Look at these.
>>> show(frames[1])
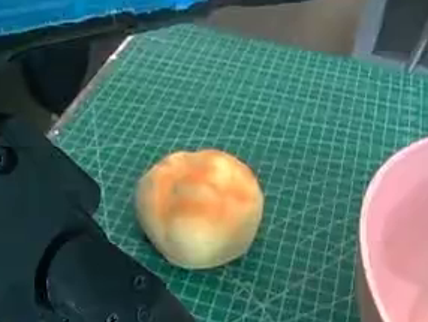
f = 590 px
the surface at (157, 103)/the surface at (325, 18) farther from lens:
The surface at (325, 18).
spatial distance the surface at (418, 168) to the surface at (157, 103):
225 mm.
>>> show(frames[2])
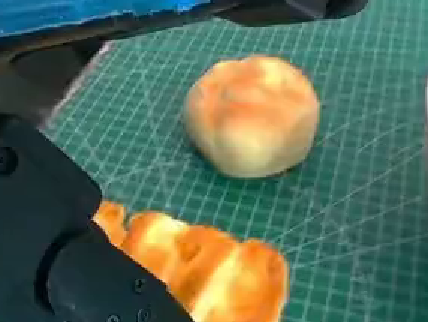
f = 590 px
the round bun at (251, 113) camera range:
313 mm.
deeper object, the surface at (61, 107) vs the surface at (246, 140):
The surface at (61, 107).
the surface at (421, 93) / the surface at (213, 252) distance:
207 mm.
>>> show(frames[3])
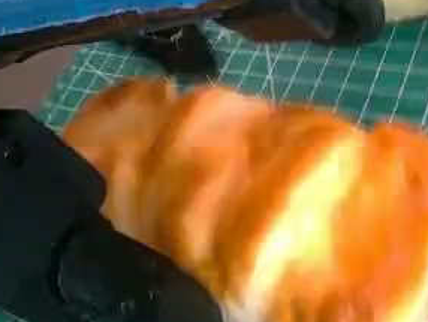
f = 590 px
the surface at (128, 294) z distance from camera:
99 mm.
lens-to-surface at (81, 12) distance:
65 mm.
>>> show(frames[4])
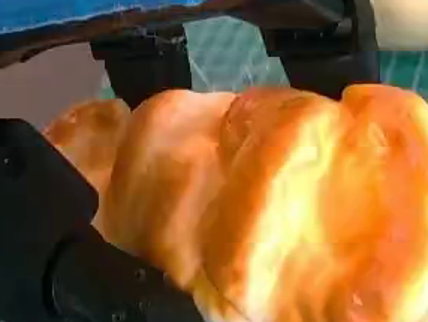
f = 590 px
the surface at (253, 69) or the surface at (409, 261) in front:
The surface at (409, 261).
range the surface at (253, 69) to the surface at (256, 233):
117 mm.
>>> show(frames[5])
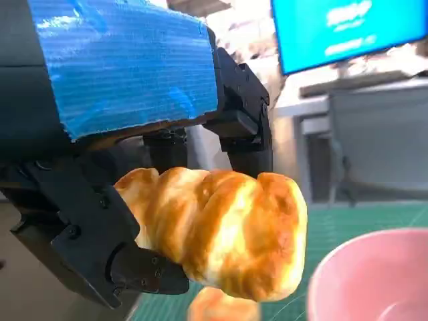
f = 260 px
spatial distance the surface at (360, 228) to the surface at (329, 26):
966 mm.
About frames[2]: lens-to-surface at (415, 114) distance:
370 mm.
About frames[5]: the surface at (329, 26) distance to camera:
1059 mm.
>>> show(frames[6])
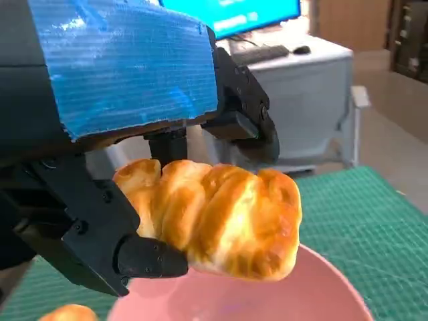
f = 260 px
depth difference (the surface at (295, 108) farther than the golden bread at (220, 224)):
822 mm.
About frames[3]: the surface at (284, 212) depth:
124 mm.
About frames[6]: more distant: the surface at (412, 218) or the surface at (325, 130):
The surface at (325, 130).
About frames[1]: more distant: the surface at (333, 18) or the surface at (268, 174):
The surface at (333, 18).
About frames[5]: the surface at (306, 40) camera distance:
1085 mm.
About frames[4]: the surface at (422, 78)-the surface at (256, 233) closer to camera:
The surface at (256, 233).
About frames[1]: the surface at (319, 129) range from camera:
467 mm.
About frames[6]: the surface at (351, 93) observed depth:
858 mm.
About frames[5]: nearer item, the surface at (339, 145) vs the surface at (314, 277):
The surface at (314, 277).
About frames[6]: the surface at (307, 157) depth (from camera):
1025 mm.
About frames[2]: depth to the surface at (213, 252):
255 mm.
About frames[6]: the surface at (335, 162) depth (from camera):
1038 mm.
